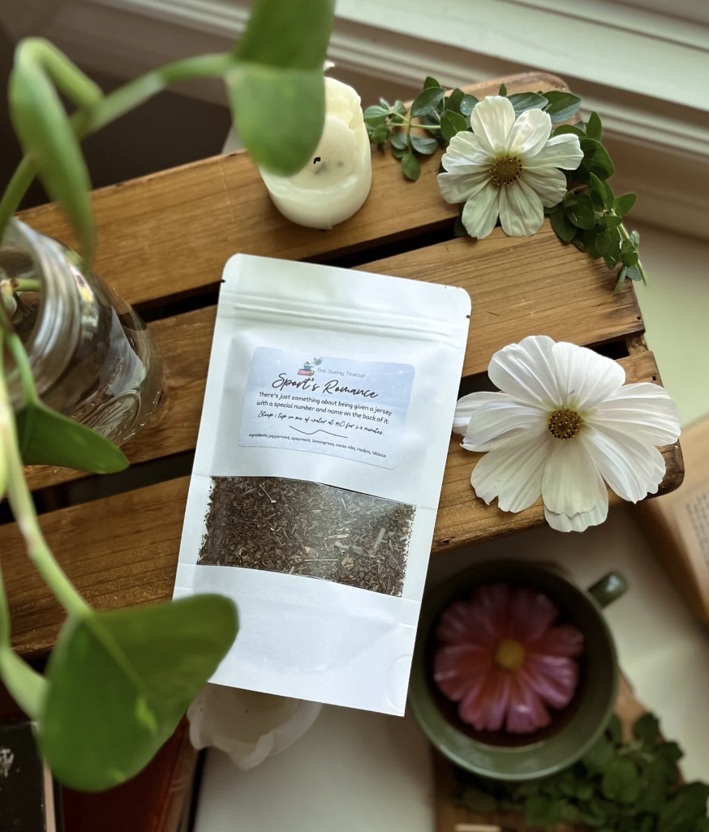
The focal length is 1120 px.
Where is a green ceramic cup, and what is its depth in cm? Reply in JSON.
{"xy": [563, 722], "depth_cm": 58.3}
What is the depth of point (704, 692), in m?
0.618
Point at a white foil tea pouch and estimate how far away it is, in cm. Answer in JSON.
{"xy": [321, 474], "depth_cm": 48.9}
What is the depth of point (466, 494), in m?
0.487
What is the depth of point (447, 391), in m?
0.493
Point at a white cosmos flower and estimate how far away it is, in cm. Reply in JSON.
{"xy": [565, 432], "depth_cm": 47.5}
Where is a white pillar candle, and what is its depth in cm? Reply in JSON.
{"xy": [328, 166], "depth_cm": 48.2}
